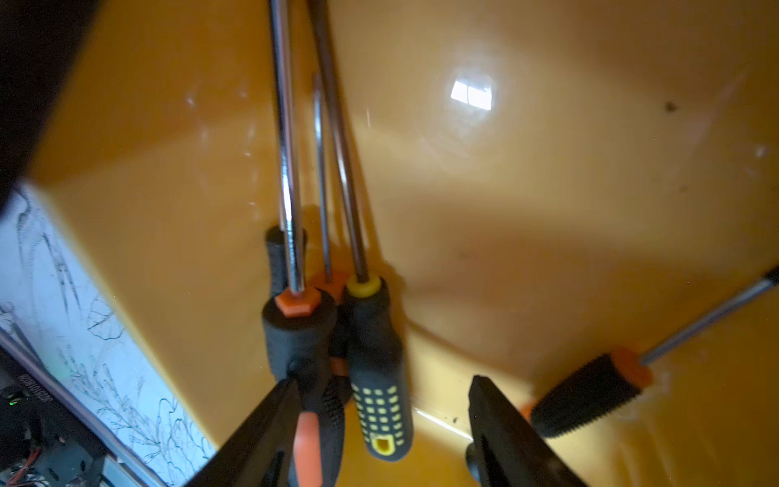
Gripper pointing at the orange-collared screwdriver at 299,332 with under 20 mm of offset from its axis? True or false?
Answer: false
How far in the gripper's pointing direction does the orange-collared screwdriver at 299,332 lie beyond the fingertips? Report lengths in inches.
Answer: around 0.2 in
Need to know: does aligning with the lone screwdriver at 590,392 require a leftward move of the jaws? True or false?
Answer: false
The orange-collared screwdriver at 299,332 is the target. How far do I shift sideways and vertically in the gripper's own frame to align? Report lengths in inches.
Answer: left by 1.1 in, up by 0.8 in
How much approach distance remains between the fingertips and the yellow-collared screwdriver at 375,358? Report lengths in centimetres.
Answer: around 1.4 cm
